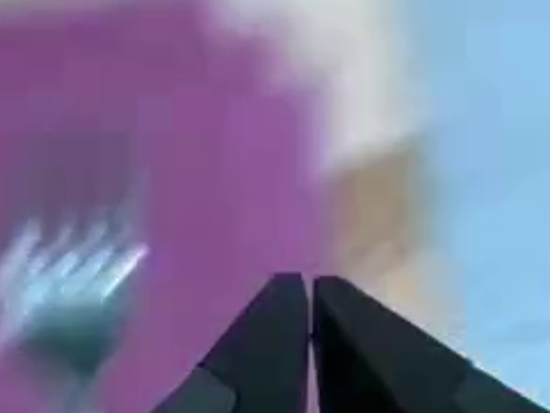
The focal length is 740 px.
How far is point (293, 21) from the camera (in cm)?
19.5
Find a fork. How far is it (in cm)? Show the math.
Pixel: (71, 256)
Opposite edges: (46, 383), (97, 128)
Apparent size = √((97 - 46)² + (383 - 128)²) = 260 px
Physical size ≈ 6.5 cm
Distance = focal length × physical size / apparent size = 740 × 6.5 / 260 = 18.5 cm
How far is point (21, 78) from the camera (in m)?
0.173
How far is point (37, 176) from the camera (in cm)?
17.7
